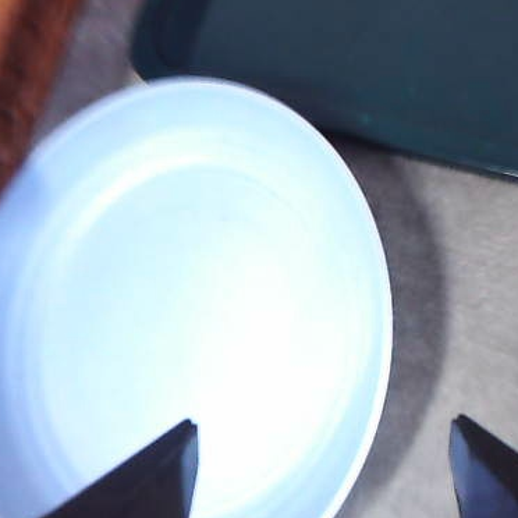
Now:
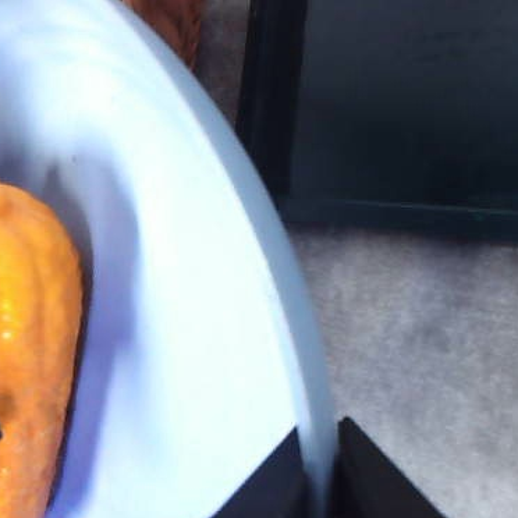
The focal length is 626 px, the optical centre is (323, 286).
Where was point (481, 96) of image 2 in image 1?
[390, 9]
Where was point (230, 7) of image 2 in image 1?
out of view
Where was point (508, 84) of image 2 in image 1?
[416, 3]
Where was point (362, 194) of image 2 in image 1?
[260, 77]
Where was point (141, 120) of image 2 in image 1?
out of view
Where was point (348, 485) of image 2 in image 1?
on the gripper
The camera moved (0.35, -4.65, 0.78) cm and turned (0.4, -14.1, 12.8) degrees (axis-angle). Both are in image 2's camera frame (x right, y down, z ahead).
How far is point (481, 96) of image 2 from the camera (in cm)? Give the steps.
Match in image 1: (390, 9)
Lens distortion: small
Without the rotation = (390, 9) rotated by (-0.4, 14.1, -12.8) degrees = (484, -24)
Disparity in y = -24 − 96 = -120 px
Pixels from centre = -24 − 286 = -310 px
Depth = (focal length × move down − pixels from centre × move ahead) ÷ disparity = (626 × (-4.65) − (-310) × 0.78) ÷ (-120) = (-2910.9 − (-241.8)) ÷ (-120) = -2669.1 ÷ (-120) = 22.2 cm
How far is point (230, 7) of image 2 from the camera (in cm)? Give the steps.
Match in image 1: out of view, so can't triangulate
Depth ≈ 31.2 cm
